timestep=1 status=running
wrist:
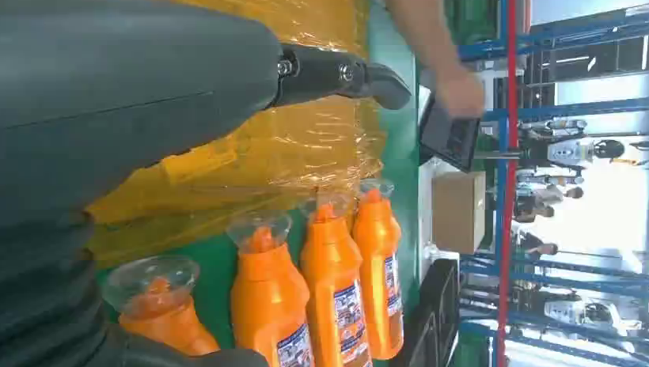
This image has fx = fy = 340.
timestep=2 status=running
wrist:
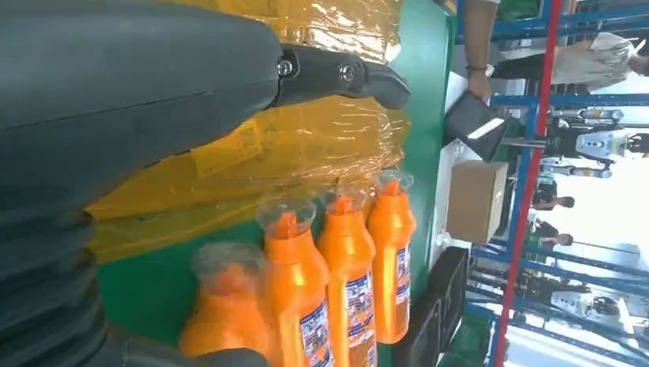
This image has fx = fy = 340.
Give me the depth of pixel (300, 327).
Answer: roughly 0.336 meters
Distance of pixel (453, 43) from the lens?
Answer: roughly 0.773 meters
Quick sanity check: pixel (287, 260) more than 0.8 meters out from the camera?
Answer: no
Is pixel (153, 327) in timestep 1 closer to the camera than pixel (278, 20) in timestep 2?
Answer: yes
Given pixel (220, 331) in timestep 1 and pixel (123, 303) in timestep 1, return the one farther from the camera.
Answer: pixel (220, 331) in timestep 1
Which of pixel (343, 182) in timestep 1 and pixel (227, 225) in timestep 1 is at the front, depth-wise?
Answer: pixel (227, 225) in timestep 1
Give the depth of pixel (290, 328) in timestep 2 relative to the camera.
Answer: roughly 0.331 meters
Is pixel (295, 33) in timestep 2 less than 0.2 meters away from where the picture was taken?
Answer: no
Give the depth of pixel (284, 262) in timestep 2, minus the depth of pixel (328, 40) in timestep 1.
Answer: -0.150 meters
